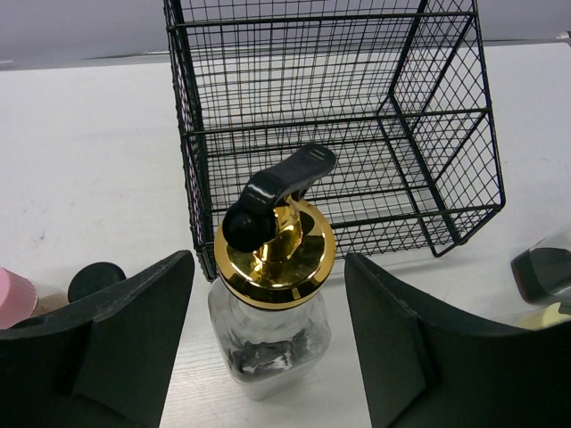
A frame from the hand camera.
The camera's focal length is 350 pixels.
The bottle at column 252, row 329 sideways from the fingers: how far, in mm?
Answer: Around 6 mm left.
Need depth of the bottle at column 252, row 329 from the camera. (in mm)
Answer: Maybe 139 mm.
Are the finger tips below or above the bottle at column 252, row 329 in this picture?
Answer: In the picture, the finger tips are above the bottle at column 252, row 329.
